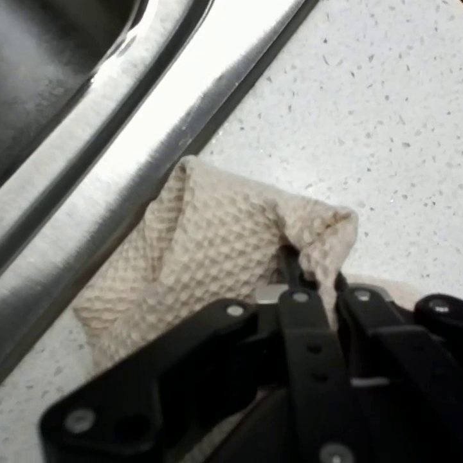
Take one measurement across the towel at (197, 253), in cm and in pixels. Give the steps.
Real size ≈ 10.1 cm
Edge pixels: (96, 274), (357, 221)
Apparent size = √((357 - 96)² + (274 - 221)²) = 266 px
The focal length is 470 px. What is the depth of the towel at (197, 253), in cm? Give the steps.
Distance from the camera = focal length × real size / apparent size = 470 × 10.1 / 266 = 17.8 cm
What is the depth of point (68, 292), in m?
0.188
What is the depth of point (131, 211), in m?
0.193
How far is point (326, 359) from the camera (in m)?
0.094
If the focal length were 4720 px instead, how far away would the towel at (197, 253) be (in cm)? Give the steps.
Distance from the camera = focal length × real size / apparent size = 4720 × 10.1 / 266 = 179.2 cm
